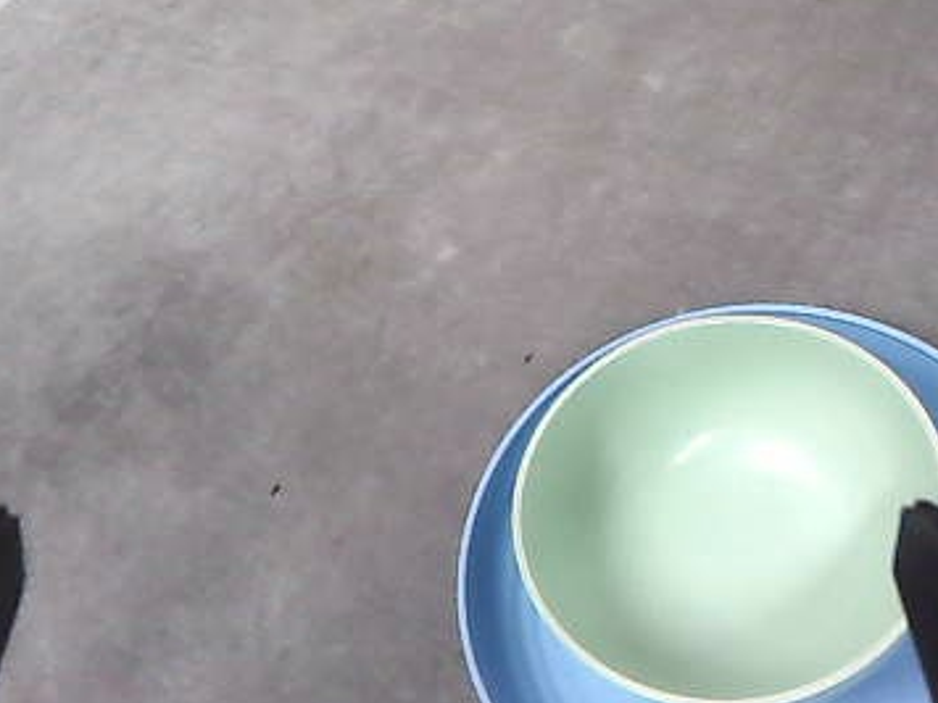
### If the green bowl at <715, 485> were knocked straight sideways toward the farther of the photo's left and right edges, which edge would it head for, right or left?
Left.

### After a vertical flip of this frame, where would the green bowl at <715, 485> appear: left or right?
Right.

